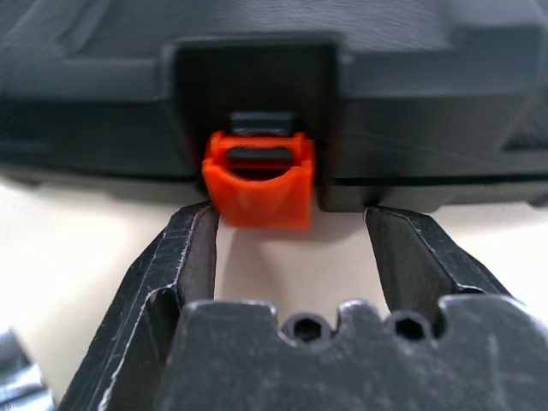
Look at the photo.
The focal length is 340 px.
open gripper how much for the orange latch? Use a full sentence. -> Measured across, the orange latch comes to 2.6 centimetres.
How far from the camera would you say the black tool case is? Use a full sentence. -> The distance from the camera to the black tool case is 6.1 centimetres.
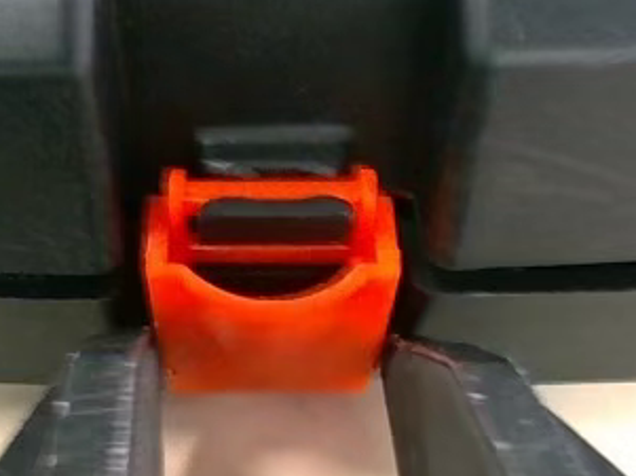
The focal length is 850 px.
How far from the camera would you say the orange latch is? Use a full sentence. -> The distance from the camera to the orange latch is 9.4 centimetres.
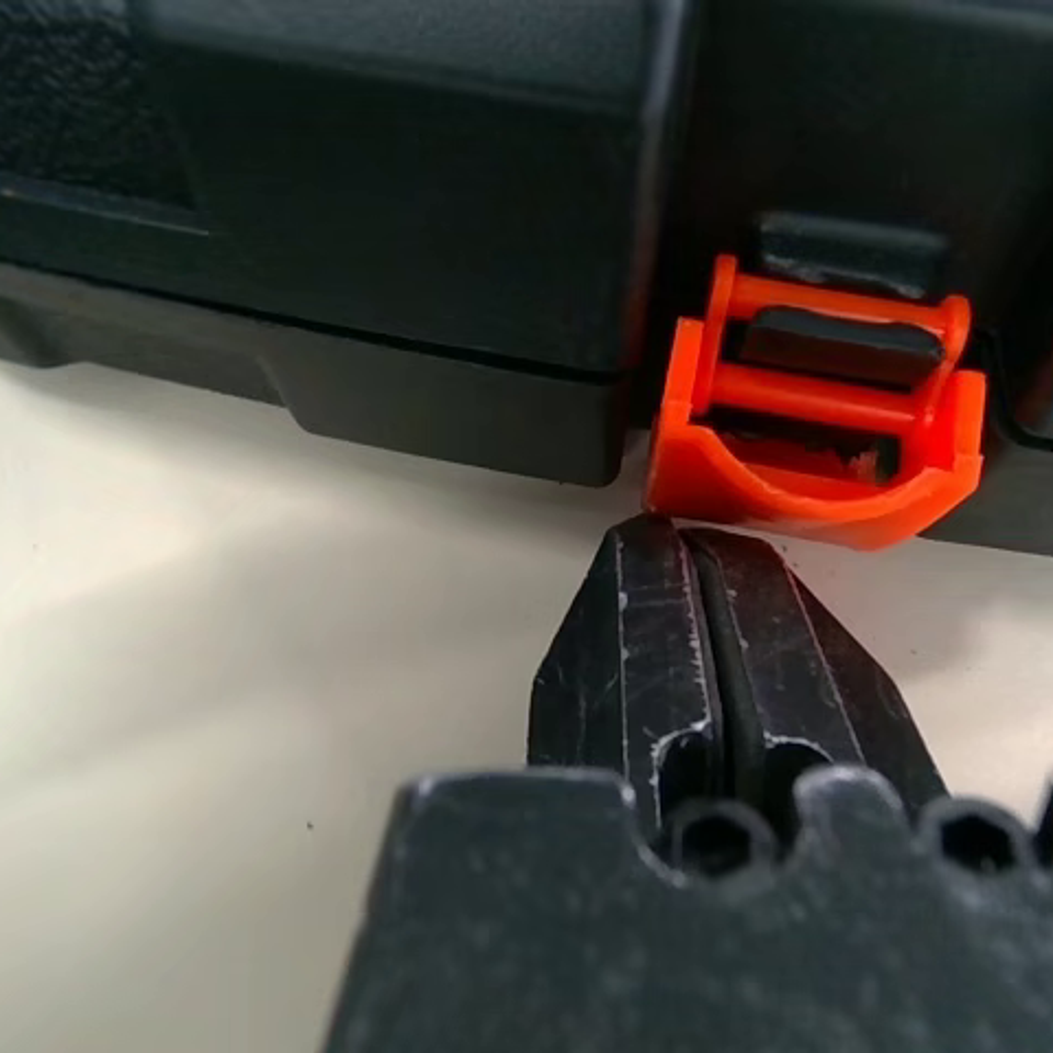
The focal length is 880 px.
How far from the camera would you say the black tool case is? Use a full sentence. -> The distance from the camera to the black tool case is 6.7 centimetres.
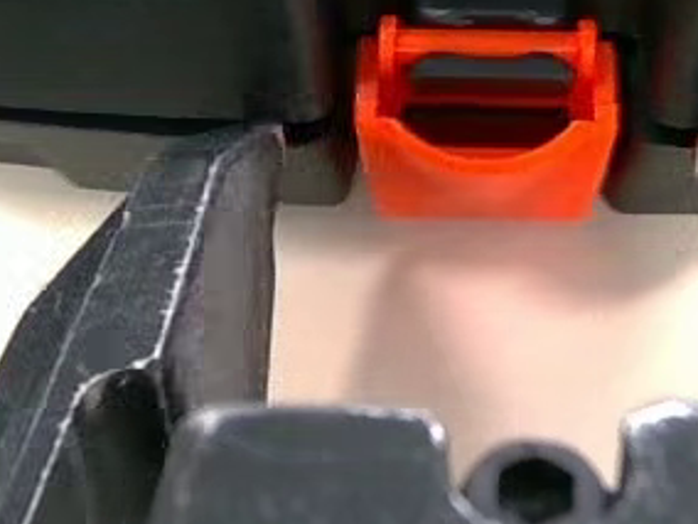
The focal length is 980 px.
How far from the camera would you say the small orange latch is? Use a full sentence. -> The distance from the camera to the small orange latch is 10.4 centimetres.
